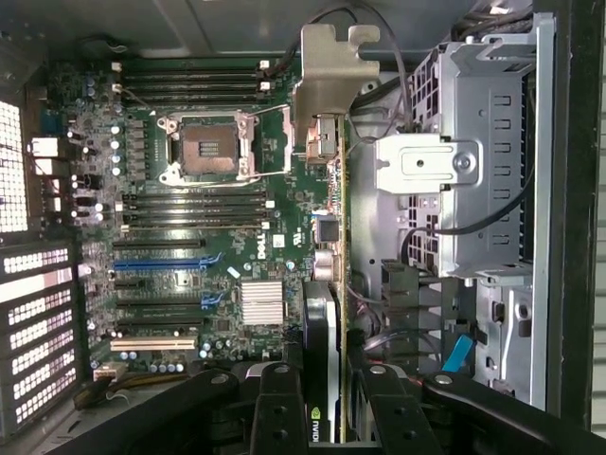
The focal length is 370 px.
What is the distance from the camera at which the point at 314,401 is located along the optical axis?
5.09 inches

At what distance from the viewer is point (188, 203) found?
37.9 centimetres

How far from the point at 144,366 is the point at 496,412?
386 mm

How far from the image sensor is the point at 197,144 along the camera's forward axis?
1.233 feet

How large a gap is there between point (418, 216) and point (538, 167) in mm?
134

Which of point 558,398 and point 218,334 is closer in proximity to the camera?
point 558,398

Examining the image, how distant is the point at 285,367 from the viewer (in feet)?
0.364

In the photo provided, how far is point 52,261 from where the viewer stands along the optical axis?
0.347 meters

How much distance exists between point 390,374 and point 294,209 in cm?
28.7

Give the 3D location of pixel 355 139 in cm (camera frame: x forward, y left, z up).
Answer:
(38.6, -5.5, 9.6)

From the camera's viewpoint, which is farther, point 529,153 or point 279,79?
point 279,79

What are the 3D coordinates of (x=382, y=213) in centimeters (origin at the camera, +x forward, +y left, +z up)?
(40.2, -8.6, 2.0)

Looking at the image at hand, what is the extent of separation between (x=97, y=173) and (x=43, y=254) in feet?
0.310

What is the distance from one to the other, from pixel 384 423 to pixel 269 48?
36.0 cm

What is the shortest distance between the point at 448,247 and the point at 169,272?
27.2 cm

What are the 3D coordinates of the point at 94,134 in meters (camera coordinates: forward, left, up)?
(0.375, 0.211, 0.099)

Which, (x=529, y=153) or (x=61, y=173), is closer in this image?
(x=529, y=153)

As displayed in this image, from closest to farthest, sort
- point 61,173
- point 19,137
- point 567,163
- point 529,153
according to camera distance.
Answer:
point 567,163
point 529,153
point 19,137
point 61,173

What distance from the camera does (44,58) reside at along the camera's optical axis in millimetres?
338

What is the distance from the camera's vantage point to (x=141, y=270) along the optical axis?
1.261 ft

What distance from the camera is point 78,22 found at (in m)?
0.306

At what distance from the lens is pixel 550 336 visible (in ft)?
0.811

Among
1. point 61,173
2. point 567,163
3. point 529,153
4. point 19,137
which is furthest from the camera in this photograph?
point 61,173
